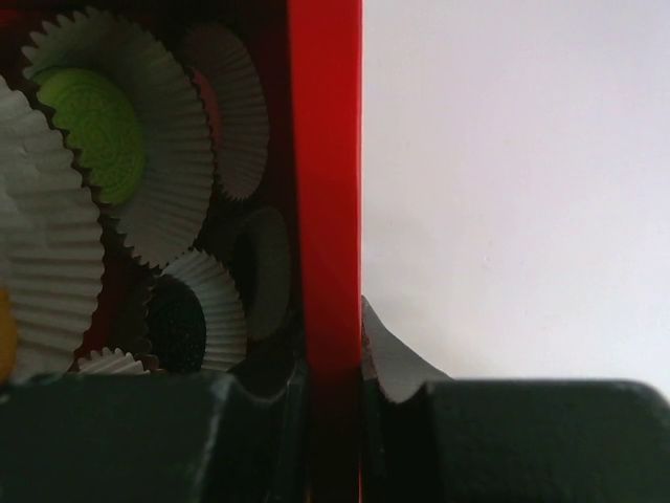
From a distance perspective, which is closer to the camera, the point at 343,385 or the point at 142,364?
the point at 343,385

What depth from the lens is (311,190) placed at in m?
0.08

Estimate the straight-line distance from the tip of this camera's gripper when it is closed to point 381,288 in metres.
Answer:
0.40

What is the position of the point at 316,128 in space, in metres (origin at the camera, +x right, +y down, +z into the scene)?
(-0.003, -0.022, 0.076)

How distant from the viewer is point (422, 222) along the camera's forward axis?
48.6 centimetres

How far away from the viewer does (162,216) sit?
169 millimetres

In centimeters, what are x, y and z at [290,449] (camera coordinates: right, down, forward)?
(-0.8, 3.4, 7.0)

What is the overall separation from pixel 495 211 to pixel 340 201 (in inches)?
16.54

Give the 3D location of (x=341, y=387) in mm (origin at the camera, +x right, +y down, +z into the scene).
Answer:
(1, 31, 92)

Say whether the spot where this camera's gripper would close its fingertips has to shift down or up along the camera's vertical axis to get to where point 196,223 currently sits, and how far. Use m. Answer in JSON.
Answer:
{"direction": "up", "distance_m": 0.028}

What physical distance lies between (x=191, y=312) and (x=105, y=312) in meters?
0.06

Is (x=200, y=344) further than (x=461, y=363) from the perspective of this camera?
No

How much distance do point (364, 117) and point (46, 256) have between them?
37.5 cm

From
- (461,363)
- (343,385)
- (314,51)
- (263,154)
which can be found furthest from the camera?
(461,363)

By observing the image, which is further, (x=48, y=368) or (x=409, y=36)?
(x=409, y=36)

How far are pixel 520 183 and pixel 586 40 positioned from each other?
14.1cm

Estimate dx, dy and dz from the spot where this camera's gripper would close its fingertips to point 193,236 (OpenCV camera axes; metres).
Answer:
(-0.058, -0.023, 0.023)

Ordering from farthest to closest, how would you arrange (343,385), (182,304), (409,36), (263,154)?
(409,36) > (263,154) > (182,304) > (343,385)

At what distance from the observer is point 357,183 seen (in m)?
0.08

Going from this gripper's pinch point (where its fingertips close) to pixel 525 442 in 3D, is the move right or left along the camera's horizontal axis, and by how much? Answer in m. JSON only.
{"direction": "right", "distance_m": 0.016}

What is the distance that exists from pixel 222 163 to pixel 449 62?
281mm

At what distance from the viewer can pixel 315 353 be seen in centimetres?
8.9

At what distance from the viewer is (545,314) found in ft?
1.66

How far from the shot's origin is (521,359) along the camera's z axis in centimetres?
54.4

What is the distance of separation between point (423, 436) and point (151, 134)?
6.53 inches

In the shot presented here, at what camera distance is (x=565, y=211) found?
0.44 m

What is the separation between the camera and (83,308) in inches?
4.62
